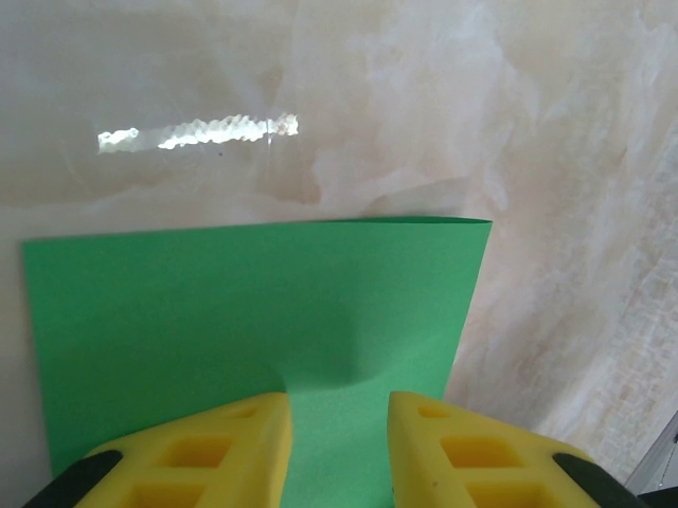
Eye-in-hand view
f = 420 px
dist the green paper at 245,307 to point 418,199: 0.048 meters
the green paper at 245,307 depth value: 0.078 meters
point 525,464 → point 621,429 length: 0.360 meters
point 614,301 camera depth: 0.219 meters
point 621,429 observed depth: 0.335 meters
